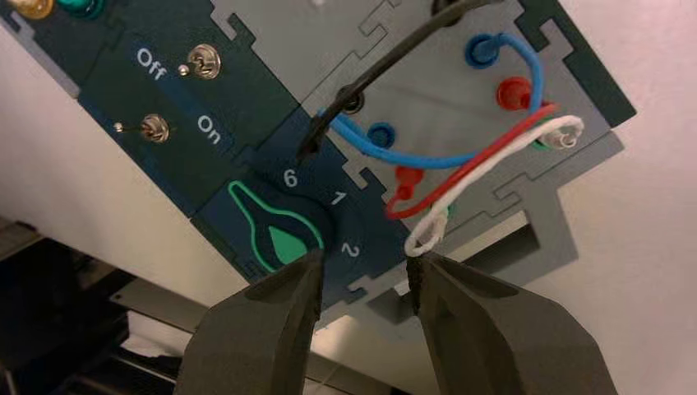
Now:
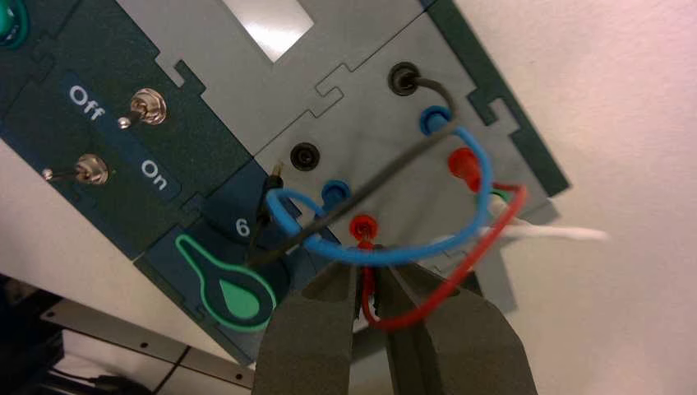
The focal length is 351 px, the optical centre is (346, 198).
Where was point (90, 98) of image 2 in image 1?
[154, 59]
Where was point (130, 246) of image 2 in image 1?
[187, 202]
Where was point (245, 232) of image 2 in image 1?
[293, 183]
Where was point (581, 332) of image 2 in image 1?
[655, 308]
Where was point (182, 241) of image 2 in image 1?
[234, 187]
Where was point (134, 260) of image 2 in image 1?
[190, 217]
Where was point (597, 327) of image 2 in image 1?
[676, 303]
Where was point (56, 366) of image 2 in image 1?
[122, 345]
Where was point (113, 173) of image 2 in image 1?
[173, 130]
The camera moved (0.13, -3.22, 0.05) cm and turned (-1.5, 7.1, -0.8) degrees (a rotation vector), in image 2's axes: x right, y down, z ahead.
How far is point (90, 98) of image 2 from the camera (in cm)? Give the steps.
In image 1: (154, 59)
Lens distortion: small
Corrected for the turn = (154, 59) rotated by (1.5, -7.1, 0.8) degrees = (93, 33)
Shift in y = 33 - 98 = -65 px
Pixels from centre = 33 - 198 = -165 px
Depth = (focal length * move down - pixels from centre * move ahead) / shift = (351 * (-3.22) - (-165) * 0.05) / (-65) = (-1130.22 - (-8.25)) / (-65) = -1121.97 / (-65) = 17.3 cm
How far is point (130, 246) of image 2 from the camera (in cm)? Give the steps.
In image 1: (187, 202)
Lens distortion: small
Corrected for the turn = (187, 202) rotated by (1.5, -7.1, 0.8) degrees = (131, 190)
Shift in y = 190 - 246 = -56 px
Pixels from centre = 190 - 198 = -8 px
Depth = (focal length * move down - pixels from centre * move ahead) / shift = (351 * (-3.22) - (-8) * 0.05) / (-56) = (-1130.22 - (-0.4)) / (-56) = -1129.82 / (-56) = 20.2 cm
